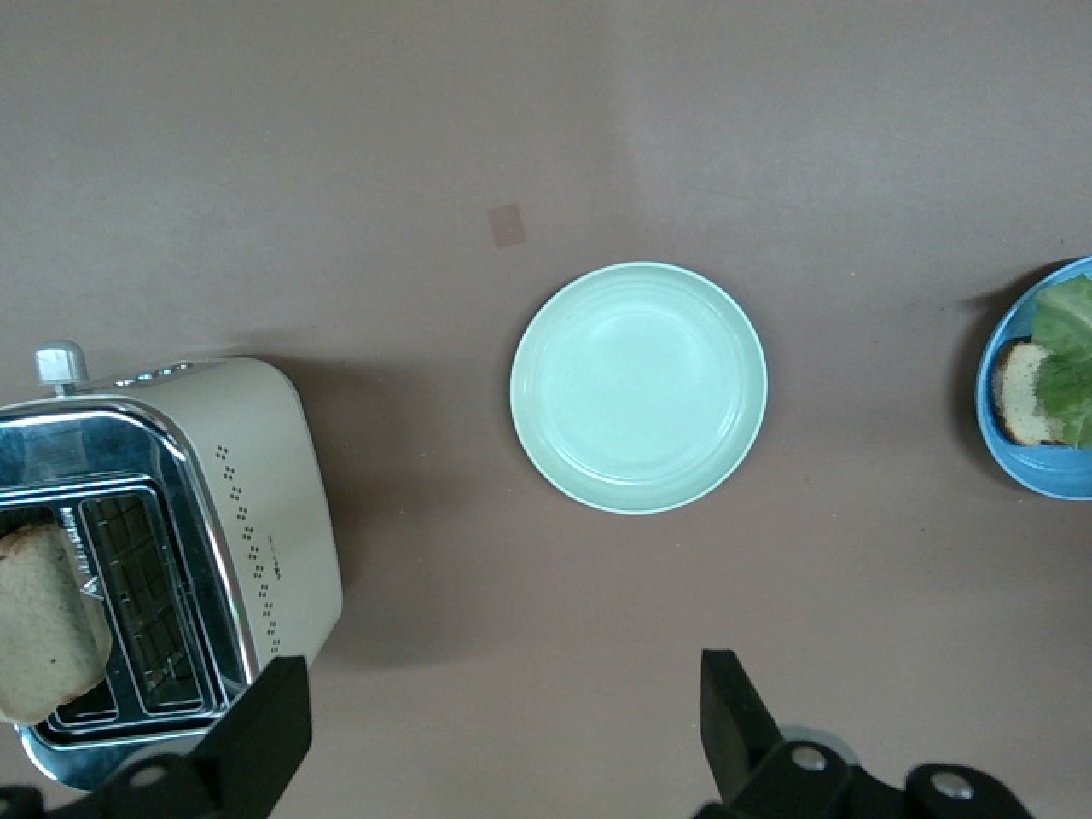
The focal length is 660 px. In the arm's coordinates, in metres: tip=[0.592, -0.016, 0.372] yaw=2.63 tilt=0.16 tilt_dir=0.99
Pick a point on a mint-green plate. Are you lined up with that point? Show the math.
Mint-green plate: at (638, 367)
Where the gripper would land: (542, 382)
Error right in the picture: about 0.075 m
Error up in the picture: about 0.009 m
Picture right, in the arm's axes = (cos(yaw), sin(yaw)) = (cos(2.63), sin(2.63)) = (-0.872, 0.490)
Picture up, in the arm's axes = (-sin(yaw), cos(yaw)) = (-0.490, -0.872)
Move = error right * picture right + error up * picture up = 0.075 * (-0.872, 0.490) + 0.009 * (-0.490, -0.872) = (-0.070, 0.029) m
Goal = tip + move = (0.592, -0.016) + (-0.070, 0.029) = (0.522, 0.013) m
Distance to move = sqrt((-0.070)^2 + 0.029^2) = 0.076 m
Lined up (within 0.02 m)? 0.076 >= 0.02, so no
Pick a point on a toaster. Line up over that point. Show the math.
Toaster: at (176, 470)
Where the gripper would land: (542, 382)
Error right in the picture: about -0.198 m
Error up in the picture: about -0.011 m
Picture right, in the arm's axes = (cos(yaw), sin(yaw)) = (cos(2.63), sin(2.63)) = (-0.872, 0.490)
Picture up, in the arm's axes = (-sin(yaw), cos(yaw)) = (-0.490, -0.872)
Move = error right * picture right + error up * picture up = -0.198 * (-0.872, 0.490) + (-0.011) * (-0.490, -0.872) = (0.178, -0.087) m
Goal = tip + move = (0.592, -0.016) + (0.178, -0.087) = (0.770, -0.103) m
Distance to move = sqrt(0.178^2 + (-0.087)^2) = 0.198 m
Lined up already (within 0.02 m)? 0.198 >= 0.02, so no
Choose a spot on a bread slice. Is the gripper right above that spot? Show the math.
Bread slice: at (55, 632)
Where the gripper would land: (542, 382)
Error right in the picture: about -0.278 m
Error up in the picture: about -0.103 m
Picture right, in the arm's axes = (cos(yaw), sin(yaw)) = (cos(2.63), sin(2.63)) = (-0.872, 0.490)
Picture up, in the arm's axes = (-sin(yaw), cos(yaw)) = (-0.490, -0.872)
Move = error right * picture right + error up * picture up = -0.278 * (-0.872, 0.490) + (-0.103) * (-0.490, -0.872) = (0.293, -0.046) m
Goal = tip + move = (0.592, -0.016) + (0.293, -0.046) = (0.885, -0.062) m
Distance to move = sqrt(0.293^2 + (-0.046)^2) = 0.297 m
Lined up (within 0.02 m)? 0.297 >= 0.02, so no
